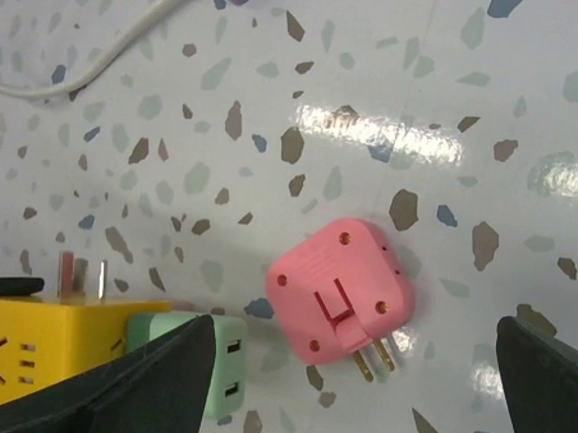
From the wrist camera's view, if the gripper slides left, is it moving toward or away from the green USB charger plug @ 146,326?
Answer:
toward
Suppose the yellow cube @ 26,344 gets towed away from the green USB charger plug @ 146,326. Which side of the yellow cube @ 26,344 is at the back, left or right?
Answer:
right
